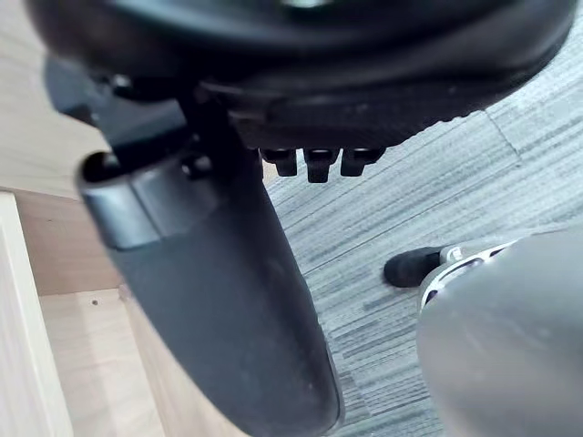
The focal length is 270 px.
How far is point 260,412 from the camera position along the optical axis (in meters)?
0.07

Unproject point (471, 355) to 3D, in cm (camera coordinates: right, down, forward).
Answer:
(7.5, 5.8, 11.8)

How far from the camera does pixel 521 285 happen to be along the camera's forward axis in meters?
0.12

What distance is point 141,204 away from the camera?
0.155ft

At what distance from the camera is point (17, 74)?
0.740ft

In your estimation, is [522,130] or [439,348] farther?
[522,130]

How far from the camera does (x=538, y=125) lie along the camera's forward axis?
0.51 meters

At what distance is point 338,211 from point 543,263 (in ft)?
1.71

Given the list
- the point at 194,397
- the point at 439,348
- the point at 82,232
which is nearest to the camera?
the point at 439,348

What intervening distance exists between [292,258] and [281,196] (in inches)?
24.63

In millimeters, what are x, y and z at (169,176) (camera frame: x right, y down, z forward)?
(-22, -8, 47)

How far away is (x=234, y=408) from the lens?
2.66 inches

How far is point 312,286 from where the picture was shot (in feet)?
2.11

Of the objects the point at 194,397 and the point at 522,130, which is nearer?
the point at 522,130

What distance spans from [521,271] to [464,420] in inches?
2.66

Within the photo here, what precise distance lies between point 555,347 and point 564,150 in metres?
0.58

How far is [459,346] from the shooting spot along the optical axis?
0.12 meters

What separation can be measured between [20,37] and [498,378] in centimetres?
37.7

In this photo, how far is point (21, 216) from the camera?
1.094 ft

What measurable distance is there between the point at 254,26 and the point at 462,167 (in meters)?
0.61

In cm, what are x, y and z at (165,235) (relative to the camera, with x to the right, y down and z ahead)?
(-2.4, 0.2, 5.0)

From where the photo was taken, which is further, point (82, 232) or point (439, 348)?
point (82, 232)

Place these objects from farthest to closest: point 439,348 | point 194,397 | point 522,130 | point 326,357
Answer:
point 194,397
point 522,130
point 439,348
point 326,357
